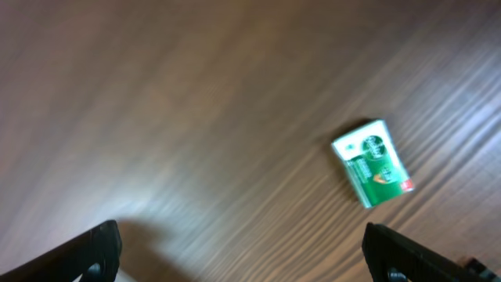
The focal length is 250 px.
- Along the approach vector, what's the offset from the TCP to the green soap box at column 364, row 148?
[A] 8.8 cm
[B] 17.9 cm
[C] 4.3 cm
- [B] 17.9 cm
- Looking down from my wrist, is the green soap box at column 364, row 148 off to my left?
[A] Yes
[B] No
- [B] No
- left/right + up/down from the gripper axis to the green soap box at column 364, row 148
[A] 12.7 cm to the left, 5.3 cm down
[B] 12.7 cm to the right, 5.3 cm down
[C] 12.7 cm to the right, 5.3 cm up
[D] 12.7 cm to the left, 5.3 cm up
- [B] 12.7 cm to the right, 5.3 cm down
